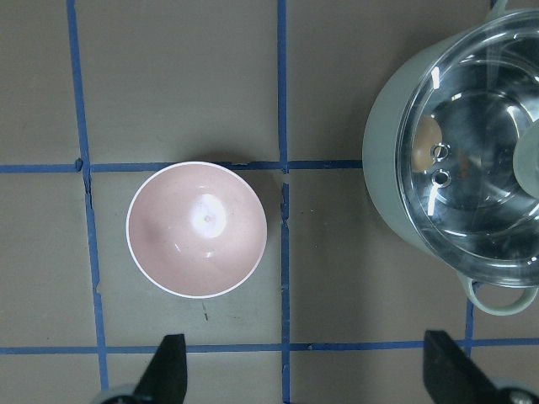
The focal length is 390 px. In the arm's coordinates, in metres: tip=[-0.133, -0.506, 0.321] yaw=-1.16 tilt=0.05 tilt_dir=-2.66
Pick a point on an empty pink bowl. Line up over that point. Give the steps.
Empty pink bowl: pixel (195, 230)
Spot straight below the gripper: (281, 210)
Gap right in the picture ≈ -0.103 m
Gap up in the picture ≈ -0.022 m
Picture right, in the arm's axes = (cos(yaw), sin(yaw)) = (cos(-1.16), sin(-1.16)) = (0.399, -0.917)
Picture up, in the arm's axes = (-sin(yaw), cos(yaw)) = (0.917, 0.399)
Move = gap right × picture right + gap up × picture up = -0.103 × (0.399, -0.917) + (-0.022) × (0.917, 0.399) = (-0.061, 0.086) m
Target = tip + move = (-0.133, -0.506) + (-0.061, 0.086) = (-0.194, -0.420) m
Length of the move = √((-0.061)² + 0.086²) = 0.105 m
Lined up before the move (within 0.02 m)? 0.105 ≥ 0.02, so no
